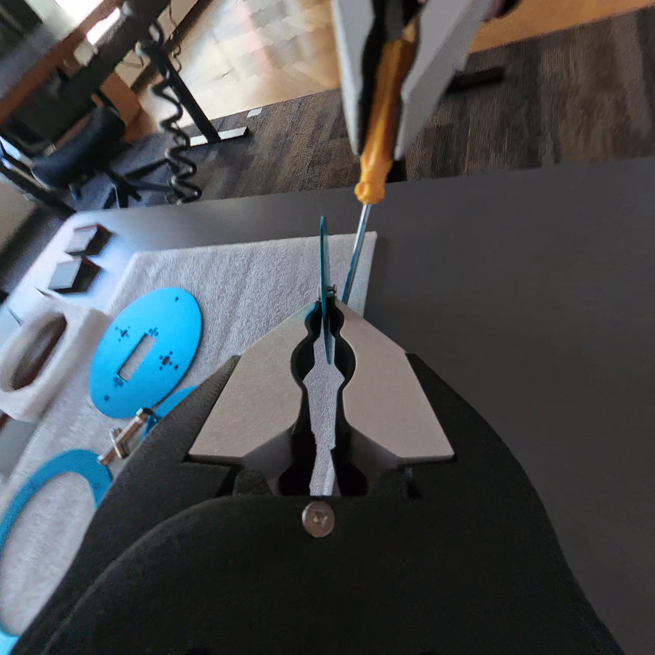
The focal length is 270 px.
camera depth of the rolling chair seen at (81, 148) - 52.5 inches
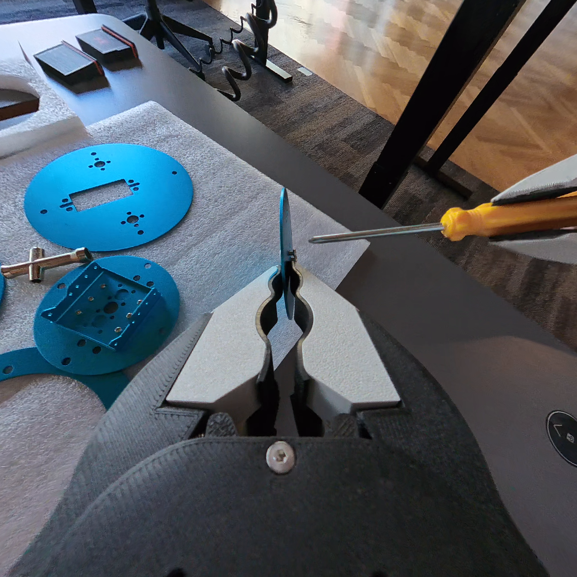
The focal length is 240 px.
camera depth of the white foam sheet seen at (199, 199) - 8.3 inches
